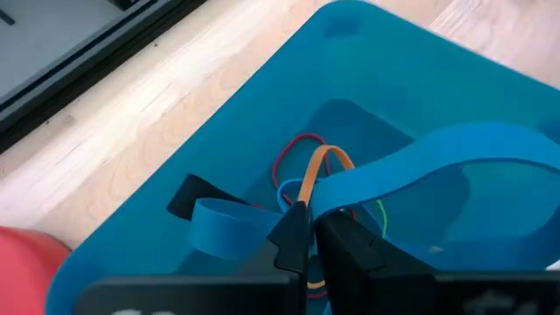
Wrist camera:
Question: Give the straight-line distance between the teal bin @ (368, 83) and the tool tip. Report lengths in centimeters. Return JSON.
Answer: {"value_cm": 10.0}

